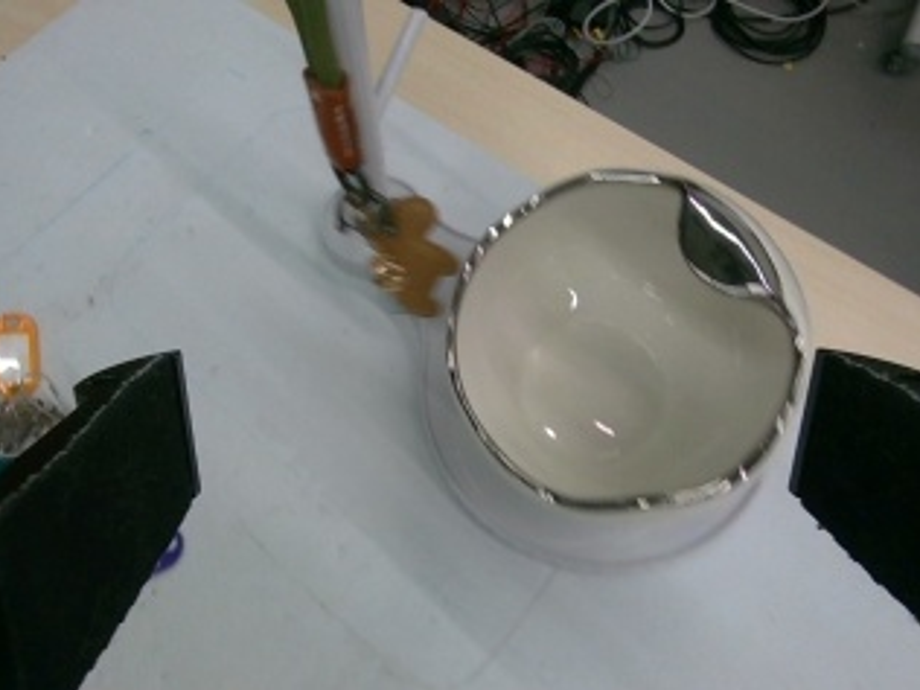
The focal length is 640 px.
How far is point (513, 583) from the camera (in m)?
0.28
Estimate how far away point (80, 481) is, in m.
0.07
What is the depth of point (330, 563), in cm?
28.7
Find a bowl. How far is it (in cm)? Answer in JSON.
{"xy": [612, 391], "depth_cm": 29.8}
